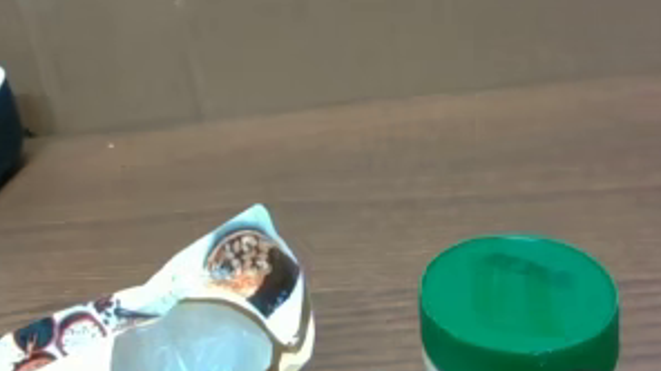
[request] How far is the point at (110,311) away from the point at (164,352)?
A: 111 millimeters
B: 63 millimeters
C: 36 millimeters
[reply] C
[request] Need depth of the point at (110,311) from the camera.
A: 264 millimeters
B: 558 millimeters
C: 124 millimeters
D: 1183 millimeters
[reply] A
[request] how much further is the point at (117,220) than the point at (164,352) from the cam
A: 131 millimeters
B: 275 millimeters
C: 576 millimeters
D: 1209 millimeters
[reply] B
[request] Say the depth of the point at (612,347).
A: 400 millimeters
B: 258 millimeters
[reply] B
